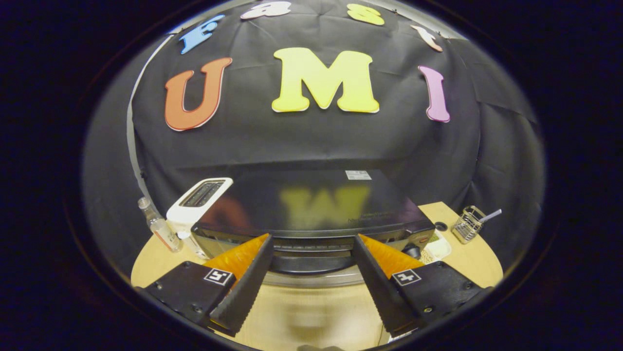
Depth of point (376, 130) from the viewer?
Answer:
Around 48.2 cm.
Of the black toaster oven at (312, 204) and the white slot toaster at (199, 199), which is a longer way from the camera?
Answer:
The white slot toaster is farther.
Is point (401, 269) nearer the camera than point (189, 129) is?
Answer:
Yes
